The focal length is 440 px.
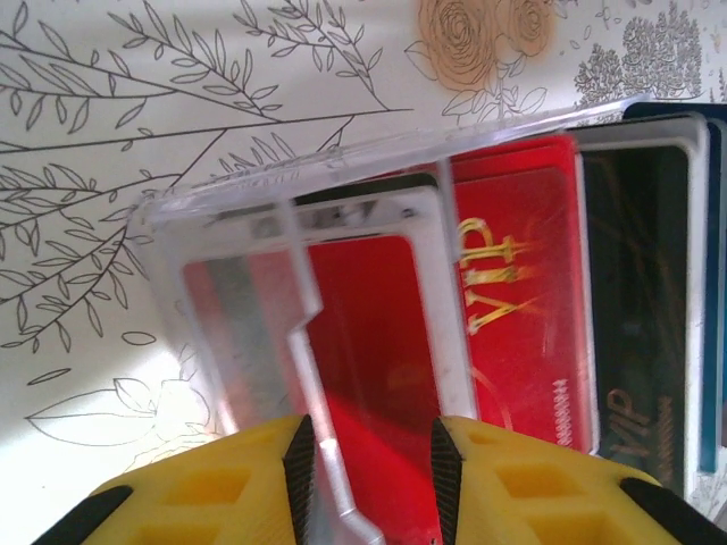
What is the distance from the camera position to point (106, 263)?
0.100 metres

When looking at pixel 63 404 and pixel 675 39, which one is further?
pixel 675 39

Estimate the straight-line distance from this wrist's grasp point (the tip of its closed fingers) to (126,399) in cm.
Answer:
6.1

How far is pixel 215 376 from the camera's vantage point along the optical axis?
0.118 meters

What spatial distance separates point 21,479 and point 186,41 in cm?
10.5

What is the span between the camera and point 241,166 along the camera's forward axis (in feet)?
0.378

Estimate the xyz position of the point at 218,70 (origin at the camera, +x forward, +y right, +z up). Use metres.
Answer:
(0.109, -0.037, 0.050)

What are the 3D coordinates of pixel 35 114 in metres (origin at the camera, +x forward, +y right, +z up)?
(0.089, -0.067, 0.032)

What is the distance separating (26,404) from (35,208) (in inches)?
1.66

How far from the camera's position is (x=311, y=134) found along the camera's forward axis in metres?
0.126

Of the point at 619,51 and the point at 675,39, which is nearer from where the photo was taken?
the point at 619,51

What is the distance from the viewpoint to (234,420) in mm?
122

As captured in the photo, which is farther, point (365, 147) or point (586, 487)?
point (365, 147)

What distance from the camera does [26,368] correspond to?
0.307 ft

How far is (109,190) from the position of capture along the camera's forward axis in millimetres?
98

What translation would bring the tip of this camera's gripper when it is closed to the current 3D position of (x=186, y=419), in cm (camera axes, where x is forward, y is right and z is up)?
(2.2, -4.9, -0.4)

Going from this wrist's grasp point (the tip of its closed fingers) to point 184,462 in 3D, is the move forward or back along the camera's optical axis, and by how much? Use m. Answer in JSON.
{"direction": "back", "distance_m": 0.024}

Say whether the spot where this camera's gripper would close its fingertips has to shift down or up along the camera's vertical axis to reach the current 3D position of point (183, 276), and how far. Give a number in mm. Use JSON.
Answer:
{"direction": "up", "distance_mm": 34}

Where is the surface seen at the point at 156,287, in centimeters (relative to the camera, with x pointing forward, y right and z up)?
(10.7, -5.1, -0.4)

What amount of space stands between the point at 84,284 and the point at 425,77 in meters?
0.118

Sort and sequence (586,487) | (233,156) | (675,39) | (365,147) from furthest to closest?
1. (675,39)
2. (365,147)
3. (233,156)
4. (586,487)

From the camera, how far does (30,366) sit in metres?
0.094

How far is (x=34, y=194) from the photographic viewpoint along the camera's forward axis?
91 mm

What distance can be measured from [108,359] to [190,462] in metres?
0.047

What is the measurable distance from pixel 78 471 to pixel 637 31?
0.981ft

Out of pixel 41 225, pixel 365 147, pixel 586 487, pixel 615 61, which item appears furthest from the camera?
pixel 615 61
